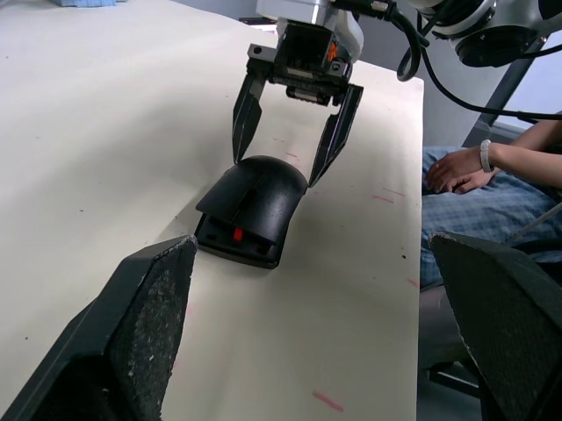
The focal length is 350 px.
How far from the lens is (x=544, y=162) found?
0.78 m

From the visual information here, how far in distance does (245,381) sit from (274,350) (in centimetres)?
2.2

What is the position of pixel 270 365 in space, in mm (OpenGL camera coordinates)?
(-7, -77, -172)

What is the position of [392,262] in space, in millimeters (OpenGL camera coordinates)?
(78, -37, -250)

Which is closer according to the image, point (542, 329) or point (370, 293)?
point (542, 329)

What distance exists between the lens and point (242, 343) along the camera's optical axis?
7.01 inches

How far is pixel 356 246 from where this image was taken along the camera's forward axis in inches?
10.08

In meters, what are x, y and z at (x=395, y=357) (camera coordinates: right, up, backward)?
(0.061, -0.081, -0.191)

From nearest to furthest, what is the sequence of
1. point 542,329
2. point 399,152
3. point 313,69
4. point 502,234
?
point 542,329, point 313,69, point 399,152, point 502,234

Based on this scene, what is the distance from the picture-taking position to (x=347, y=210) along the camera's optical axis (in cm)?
29.0

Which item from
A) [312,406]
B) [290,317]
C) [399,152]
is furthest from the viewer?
[399,152]

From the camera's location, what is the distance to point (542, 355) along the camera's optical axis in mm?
61

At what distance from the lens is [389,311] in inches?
8.43

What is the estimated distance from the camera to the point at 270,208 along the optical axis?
0.23 meters

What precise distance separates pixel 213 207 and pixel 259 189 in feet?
0.11

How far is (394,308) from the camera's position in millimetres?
217

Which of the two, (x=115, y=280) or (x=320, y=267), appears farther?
(x=320, y=267)

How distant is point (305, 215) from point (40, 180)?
0.20m

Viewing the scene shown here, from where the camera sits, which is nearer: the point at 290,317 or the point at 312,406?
the point at 312,406

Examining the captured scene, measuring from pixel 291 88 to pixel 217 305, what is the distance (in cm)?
18.0

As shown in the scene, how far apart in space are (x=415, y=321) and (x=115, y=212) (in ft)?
0.69

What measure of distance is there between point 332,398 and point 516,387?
0.380 feet

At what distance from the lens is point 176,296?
85mm
